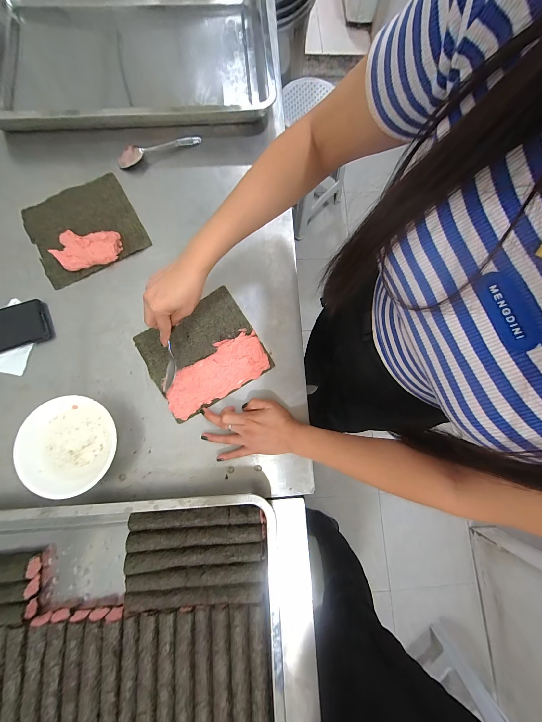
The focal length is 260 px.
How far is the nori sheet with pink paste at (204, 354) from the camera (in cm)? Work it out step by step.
Opposite edges: (154, 384), (252, 327)
Real size parallel to the image plane ≈ 20.1 cm
Size in pixels = √((252 − 154)² + (384 − 327)²) = 113 px
Distance = focal length × real size ÷ size in pixels = 260 × 20.1 ÷ 113 = 46.2 cm
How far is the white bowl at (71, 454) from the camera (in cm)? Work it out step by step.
Opposite edges: (62, 396), (62, 500)
Real size parallel to the image plane ≈ 16.6 cm
Size in pixels = 500 − 396 = 104 px
Distance = focal length × real size ÷ size in pixels = 260 × 16.6 ÷ 104 = 41.5 cm
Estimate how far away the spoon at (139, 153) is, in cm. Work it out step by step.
Opposite edges: (118, 165), (200, 137)
Real size parallel to the image plane ≈ 17.8 cm
Size in pixels = √((200 − 118)² + (165 − 137)²) = 87 px
Distance = focal length × real size ÷ size in pixels = 260 × 17.8 ÷ 87 = 53.2 cm
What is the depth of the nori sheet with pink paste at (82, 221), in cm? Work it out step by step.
Opposite edges: (39, 255), (135, 210)
Real size parallel to the image plane ≈ 20.1 cm
Size in pixels = √((135 − 39)² + (255 − 210)²) = 106 px
Distance = focal length × real size ÷ size in pixels = 260 × 20.1 ÷ 106 = 49.3 cm
